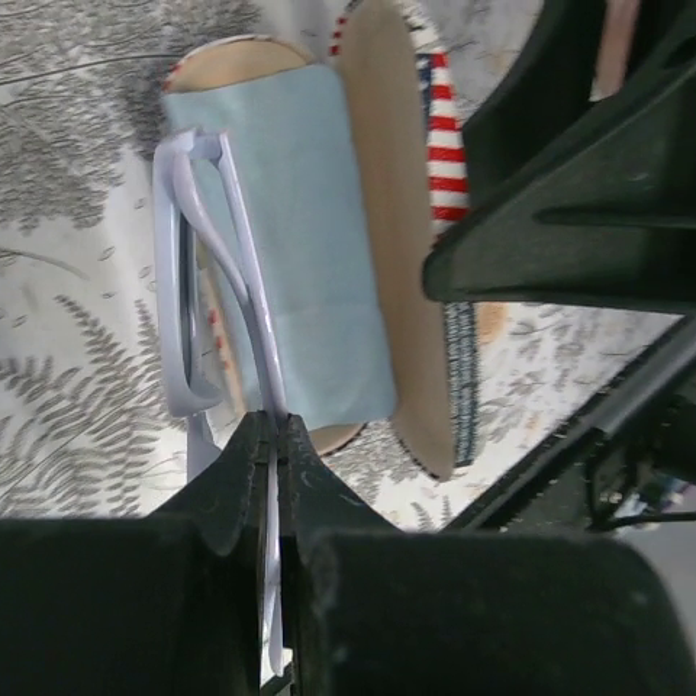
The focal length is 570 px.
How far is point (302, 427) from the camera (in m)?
0.135
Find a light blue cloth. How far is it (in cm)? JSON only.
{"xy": [284, 122], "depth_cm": 19.1}
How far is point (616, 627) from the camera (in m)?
0.030
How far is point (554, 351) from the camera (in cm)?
36.9
